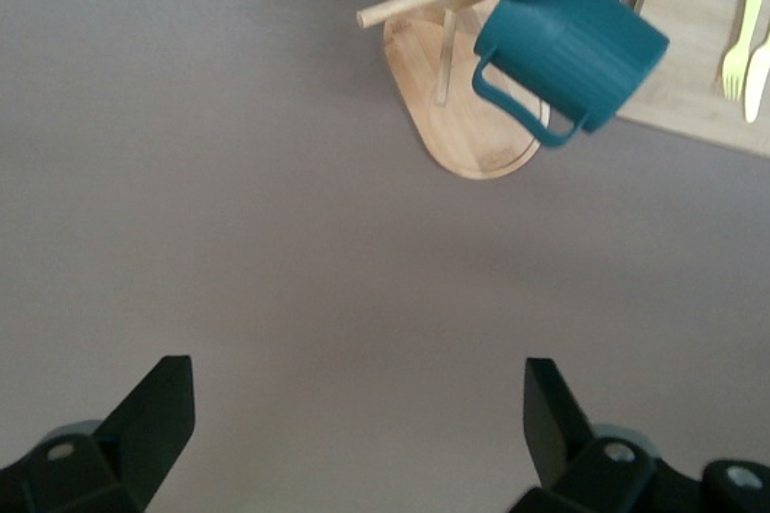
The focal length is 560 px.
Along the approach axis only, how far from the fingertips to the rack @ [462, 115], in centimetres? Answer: 42.6 cm
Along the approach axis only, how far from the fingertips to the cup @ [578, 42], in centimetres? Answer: 17.3 cm
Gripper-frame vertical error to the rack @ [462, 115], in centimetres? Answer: up by 9.1 cm
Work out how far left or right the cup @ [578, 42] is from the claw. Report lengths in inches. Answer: right by 4.6 in
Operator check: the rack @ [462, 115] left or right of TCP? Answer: right
